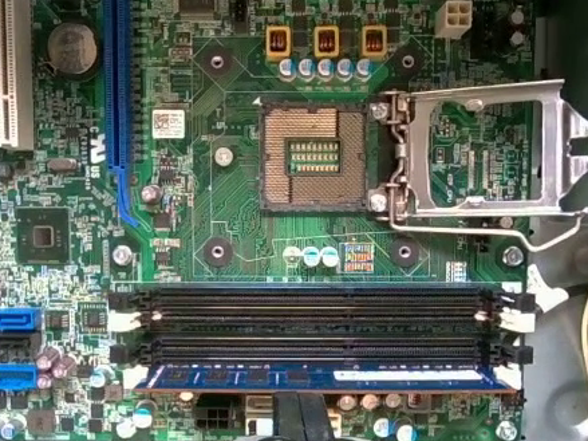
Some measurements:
Is the open processor socket @ 315,158's width under 8.6 cm?
[a] No
[b] Yes
b
Estimate how far from the lens the ram @ 393,377 is.
[a] 10.4 cm
[b] 19.4 cm
b
